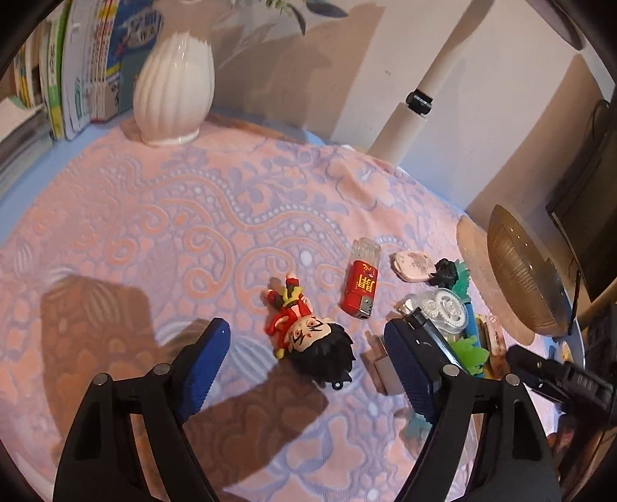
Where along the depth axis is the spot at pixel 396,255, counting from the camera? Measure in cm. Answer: 21.2
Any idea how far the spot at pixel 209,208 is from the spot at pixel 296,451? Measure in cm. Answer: 17.5
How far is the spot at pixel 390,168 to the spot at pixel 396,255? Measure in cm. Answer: 15.3
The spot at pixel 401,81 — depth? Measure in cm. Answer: 26.8
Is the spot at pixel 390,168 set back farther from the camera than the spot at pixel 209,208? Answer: Yes.
